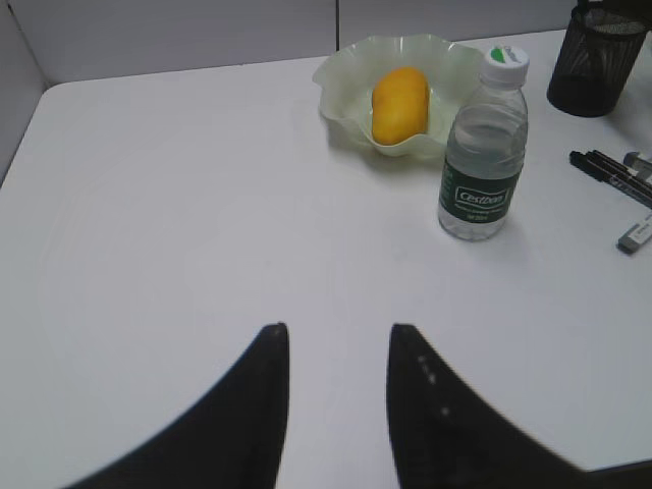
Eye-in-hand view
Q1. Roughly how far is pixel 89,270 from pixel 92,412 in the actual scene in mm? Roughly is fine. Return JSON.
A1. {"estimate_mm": 135}

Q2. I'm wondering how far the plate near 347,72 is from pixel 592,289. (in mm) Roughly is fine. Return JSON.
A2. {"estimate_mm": 350}

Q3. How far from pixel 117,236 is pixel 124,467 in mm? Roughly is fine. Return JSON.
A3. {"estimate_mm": 441}

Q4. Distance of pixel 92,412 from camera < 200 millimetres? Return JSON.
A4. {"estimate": false}

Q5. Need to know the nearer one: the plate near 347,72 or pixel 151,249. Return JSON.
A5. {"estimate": "pixel 151,249"}

